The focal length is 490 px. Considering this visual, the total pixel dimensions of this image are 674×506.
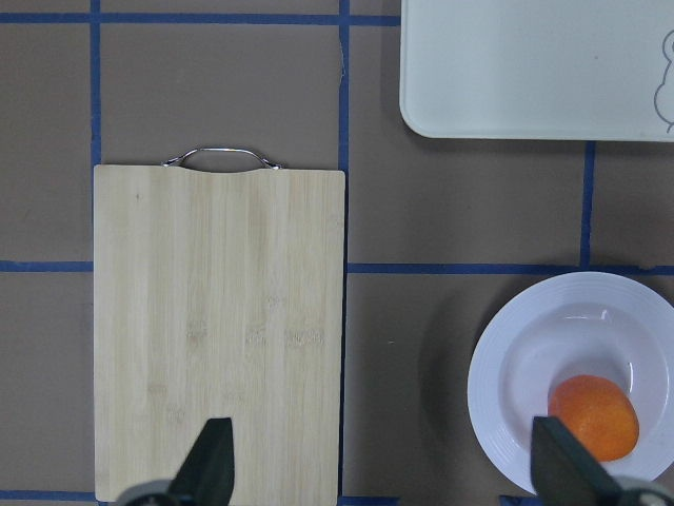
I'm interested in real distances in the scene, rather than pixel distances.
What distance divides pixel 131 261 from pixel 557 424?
1.396 feet

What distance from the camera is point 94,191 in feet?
1.533

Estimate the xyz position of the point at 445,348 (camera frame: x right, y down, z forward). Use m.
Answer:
(0.105, 0.097, 0.491)

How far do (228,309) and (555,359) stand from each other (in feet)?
1.076

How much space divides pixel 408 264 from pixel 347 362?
0.381ft

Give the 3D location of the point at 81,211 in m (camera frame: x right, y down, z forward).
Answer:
(-0.255, -0.040, 0.478)

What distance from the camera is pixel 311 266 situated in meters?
0.472

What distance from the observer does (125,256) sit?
46.9 cm

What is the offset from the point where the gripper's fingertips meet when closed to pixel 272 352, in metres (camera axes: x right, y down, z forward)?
(-0.080, 0.040, 0.315)

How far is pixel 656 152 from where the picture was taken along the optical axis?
48.0 cm

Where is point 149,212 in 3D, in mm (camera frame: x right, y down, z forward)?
(-185, -38, 467)

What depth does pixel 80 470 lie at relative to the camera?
49.4cm

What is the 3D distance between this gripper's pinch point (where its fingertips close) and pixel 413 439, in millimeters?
366

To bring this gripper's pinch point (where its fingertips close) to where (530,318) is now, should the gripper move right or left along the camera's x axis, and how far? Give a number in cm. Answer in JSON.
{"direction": "right", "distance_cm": 16.6}

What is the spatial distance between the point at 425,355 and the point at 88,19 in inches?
18.29

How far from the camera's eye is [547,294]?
456mm

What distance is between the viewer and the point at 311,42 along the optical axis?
470mm

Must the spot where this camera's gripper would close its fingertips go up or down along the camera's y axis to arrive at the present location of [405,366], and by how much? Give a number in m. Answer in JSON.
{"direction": "down", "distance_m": 0.057}

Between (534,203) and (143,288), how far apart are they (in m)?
0.392

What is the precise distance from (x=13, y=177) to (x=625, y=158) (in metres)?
0.602

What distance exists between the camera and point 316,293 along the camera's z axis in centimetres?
47.3

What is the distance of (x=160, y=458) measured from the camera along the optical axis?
48.1 cm
